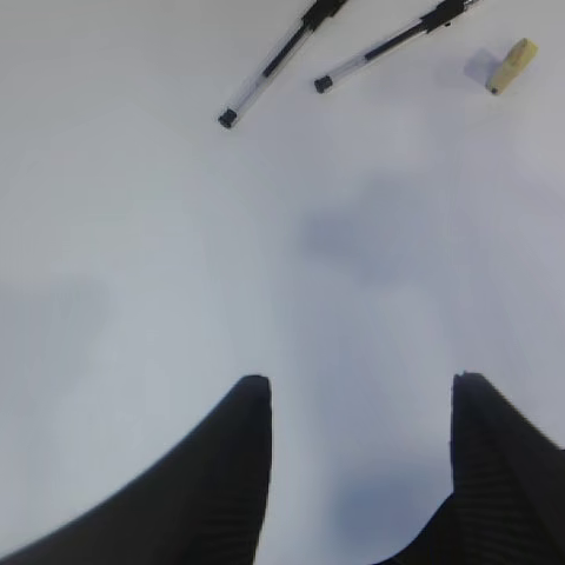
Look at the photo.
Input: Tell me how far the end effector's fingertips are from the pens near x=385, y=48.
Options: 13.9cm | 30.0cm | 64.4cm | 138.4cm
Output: 30.0cm
